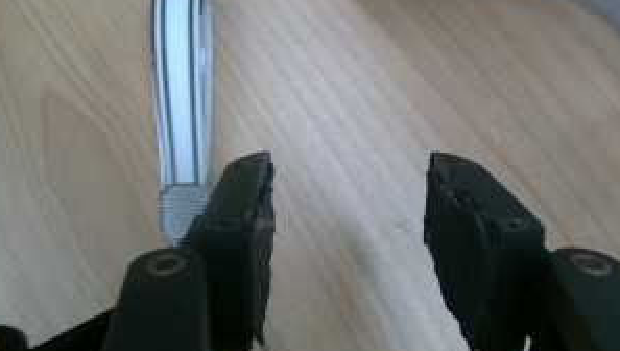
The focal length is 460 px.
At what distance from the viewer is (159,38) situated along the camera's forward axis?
0.469ft

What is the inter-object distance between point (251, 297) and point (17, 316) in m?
0.106

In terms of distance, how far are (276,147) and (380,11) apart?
6.6 centimetres

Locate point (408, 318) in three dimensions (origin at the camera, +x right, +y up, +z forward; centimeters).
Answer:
(3.1, -4.6, 14.5)

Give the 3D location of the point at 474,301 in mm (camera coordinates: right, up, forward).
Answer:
(28, -22, 78)

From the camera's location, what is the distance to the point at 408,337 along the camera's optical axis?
0.144 metres

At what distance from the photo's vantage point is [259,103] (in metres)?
0.160

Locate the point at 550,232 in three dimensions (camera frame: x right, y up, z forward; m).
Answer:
(0.082, -0.019, 0.154)

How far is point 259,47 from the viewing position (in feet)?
0.540

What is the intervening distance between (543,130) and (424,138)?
0.145 feet

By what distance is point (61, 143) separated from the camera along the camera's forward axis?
15.4 cm

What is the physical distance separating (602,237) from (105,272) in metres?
0.165

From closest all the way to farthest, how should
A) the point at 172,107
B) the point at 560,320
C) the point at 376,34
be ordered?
the point at 560,320, the point at 172,107, the point at 376,34

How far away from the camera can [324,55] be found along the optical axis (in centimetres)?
16.5

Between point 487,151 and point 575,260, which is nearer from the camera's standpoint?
point 575,260

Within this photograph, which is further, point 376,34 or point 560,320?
point 376,34

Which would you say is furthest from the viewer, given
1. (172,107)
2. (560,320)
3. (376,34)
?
(376,34)

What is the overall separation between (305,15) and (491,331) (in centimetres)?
13.0

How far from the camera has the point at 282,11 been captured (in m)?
0.168

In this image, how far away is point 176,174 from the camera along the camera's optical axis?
144mm

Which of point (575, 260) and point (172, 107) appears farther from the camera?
point (172, 107)

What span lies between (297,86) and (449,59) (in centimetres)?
5.8

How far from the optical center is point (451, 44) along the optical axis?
0.552 feet
